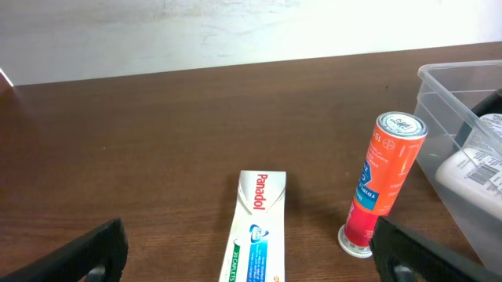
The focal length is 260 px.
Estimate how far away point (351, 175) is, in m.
0.303
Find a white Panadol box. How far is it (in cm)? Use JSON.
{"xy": [253, 261], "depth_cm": 20.3}
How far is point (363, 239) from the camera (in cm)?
21.3
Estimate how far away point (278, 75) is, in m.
0.528
